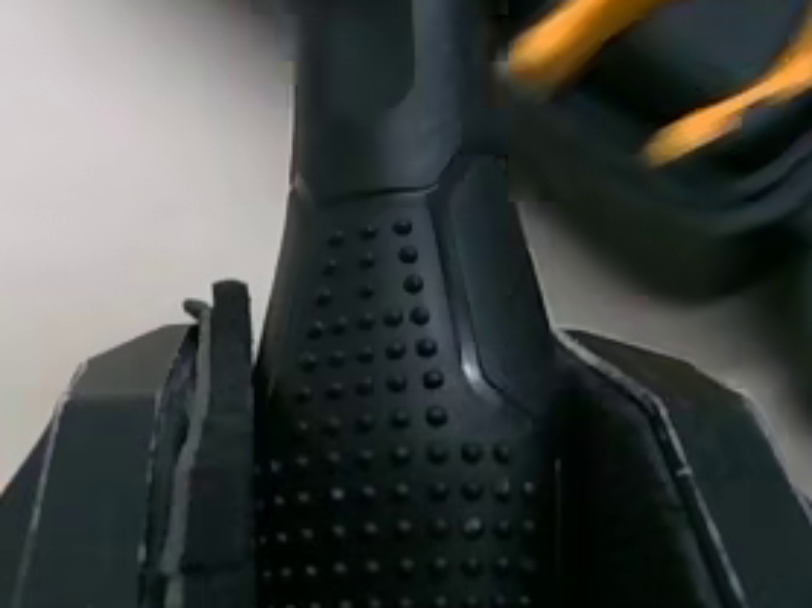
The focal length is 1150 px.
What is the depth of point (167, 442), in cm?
6.9
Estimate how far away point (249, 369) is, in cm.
8.0
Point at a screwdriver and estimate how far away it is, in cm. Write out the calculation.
Position in the image: (410, 378)
Opposite edges: (257, 367), (557, 349)
Apparent span = sqrt((557 - 257)**2 + (367 - 349)**2) = 301 px
Real span ~ 2.1 cm
Depth = focal length * real span / apparent span = 1150 * 2.1 / 301 = 8.0 cm
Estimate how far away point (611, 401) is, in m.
0.073
